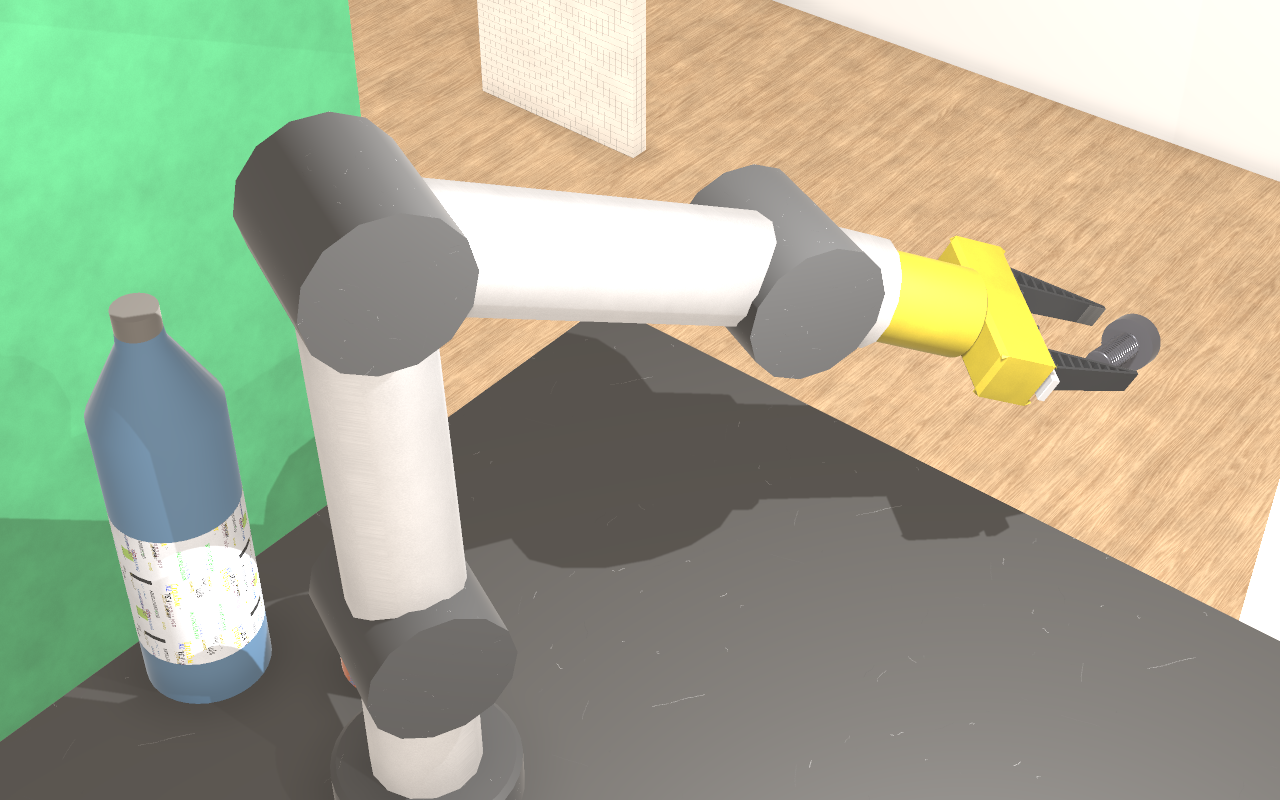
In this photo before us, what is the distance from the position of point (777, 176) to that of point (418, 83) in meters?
2.305

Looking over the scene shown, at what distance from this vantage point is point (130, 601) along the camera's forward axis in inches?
50.64

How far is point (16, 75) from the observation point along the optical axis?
1.462 meters

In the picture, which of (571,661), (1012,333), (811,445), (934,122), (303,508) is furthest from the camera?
(934,122)

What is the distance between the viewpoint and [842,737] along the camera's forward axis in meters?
1.298

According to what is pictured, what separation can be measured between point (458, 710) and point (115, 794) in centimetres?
27.2

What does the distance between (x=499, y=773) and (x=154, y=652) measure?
0.849 feet

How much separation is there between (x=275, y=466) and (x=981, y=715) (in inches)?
33.68

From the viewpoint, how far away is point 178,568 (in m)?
1.238

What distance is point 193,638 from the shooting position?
1280mm

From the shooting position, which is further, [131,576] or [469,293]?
[131,576]

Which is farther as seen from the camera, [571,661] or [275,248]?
[571,661]

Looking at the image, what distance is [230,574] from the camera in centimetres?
126.5

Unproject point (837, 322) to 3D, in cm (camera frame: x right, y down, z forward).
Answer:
(12.2, -4.8, 118.3)

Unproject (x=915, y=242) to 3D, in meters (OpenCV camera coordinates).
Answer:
(0.440, -0.251, 3.047)

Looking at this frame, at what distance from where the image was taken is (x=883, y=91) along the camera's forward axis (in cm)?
340.2

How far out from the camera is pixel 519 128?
3310 millimetres

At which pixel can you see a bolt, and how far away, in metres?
[1128, 343], 1.317 metres
